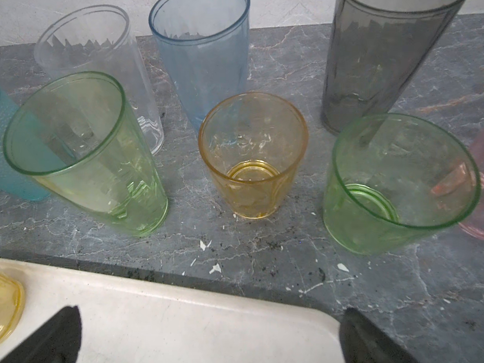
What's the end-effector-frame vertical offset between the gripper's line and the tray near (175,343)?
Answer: Go 130mm down.
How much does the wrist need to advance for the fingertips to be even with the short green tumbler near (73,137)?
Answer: The short green tumbler near (73,137) is 137mm ahead.
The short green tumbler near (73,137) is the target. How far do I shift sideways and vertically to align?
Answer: Approximately 113mm to the left and 14mm up.
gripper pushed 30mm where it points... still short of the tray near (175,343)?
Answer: yes
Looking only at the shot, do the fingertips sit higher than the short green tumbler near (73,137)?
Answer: No.
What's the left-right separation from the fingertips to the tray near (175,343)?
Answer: It comes to 32mm to the left.
